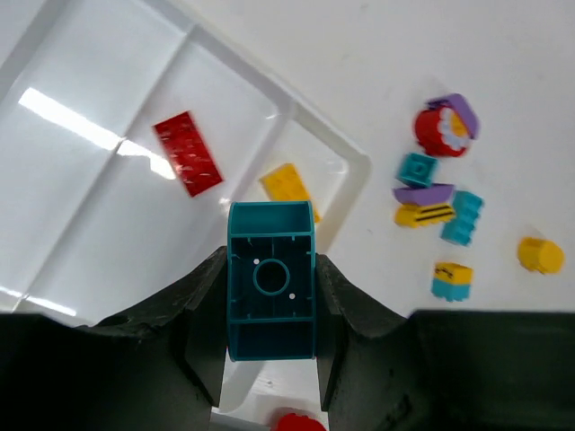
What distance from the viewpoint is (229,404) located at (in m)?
0.321

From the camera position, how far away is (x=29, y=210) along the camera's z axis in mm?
261

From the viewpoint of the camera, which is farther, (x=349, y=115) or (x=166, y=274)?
(x=349, y=115)

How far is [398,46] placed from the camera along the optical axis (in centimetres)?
38.1

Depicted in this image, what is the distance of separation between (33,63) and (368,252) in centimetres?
34.7

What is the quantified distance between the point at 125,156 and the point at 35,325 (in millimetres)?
275

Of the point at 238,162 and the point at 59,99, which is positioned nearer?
the point at 59,99

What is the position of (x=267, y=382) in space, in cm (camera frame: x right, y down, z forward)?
(-2.1, 17.2, 36.8)

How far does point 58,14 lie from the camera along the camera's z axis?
0.253 m

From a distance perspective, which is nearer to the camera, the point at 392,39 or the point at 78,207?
the point at 78,207

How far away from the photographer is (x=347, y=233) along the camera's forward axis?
384mm

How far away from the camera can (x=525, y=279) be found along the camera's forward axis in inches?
20.66

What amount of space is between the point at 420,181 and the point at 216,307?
1.070ft

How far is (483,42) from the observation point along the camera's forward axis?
43.2cm

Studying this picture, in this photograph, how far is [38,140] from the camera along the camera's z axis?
0.847ft

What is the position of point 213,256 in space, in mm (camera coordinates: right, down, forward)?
(-28, 14, 134)

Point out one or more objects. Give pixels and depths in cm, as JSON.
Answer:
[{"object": "white tray", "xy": [62, 108], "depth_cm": 26.2}, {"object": "teal brick", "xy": [269, 290], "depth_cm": 13.8}]

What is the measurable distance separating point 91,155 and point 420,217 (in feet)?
1.057
